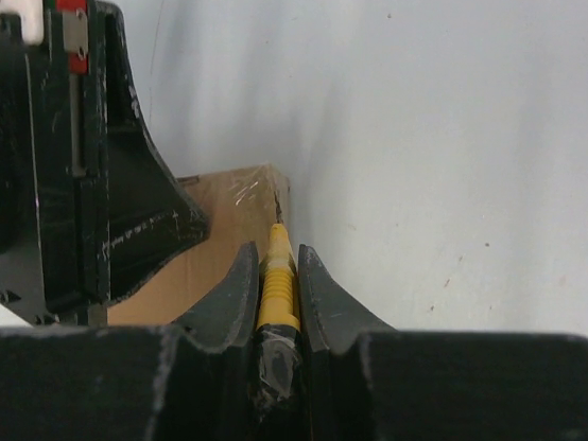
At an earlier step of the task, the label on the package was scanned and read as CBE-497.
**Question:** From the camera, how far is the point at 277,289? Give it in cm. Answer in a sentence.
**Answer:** It's 11 cm away.

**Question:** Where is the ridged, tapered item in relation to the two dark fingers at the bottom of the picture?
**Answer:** Between the two fingers

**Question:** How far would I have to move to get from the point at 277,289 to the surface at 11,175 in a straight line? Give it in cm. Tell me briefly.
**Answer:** Somewhere around 8 cm.

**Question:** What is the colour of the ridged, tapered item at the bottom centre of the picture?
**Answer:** Yellow

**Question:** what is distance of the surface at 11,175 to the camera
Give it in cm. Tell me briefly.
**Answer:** About 11 cm.

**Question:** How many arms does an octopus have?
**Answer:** An octopus has eight arms.

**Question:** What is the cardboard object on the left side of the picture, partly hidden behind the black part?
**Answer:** Box

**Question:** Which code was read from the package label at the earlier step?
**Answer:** The code read from the package label was CBE-497.

